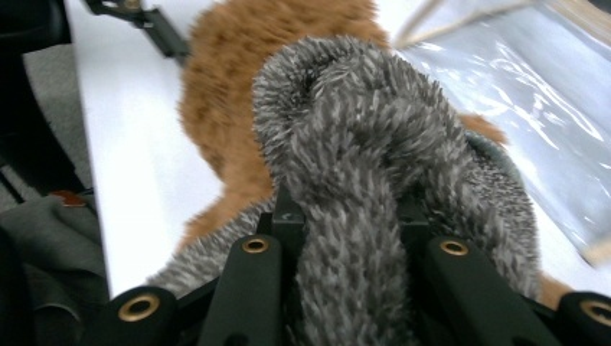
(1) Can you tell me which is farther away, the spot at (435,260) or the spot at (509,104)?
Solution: the spot at (509,104)
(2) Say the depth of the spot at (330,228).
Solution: around 7.2 centimeters
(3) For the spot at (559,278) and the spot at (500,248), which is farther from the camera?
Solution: the spot at (559,278)
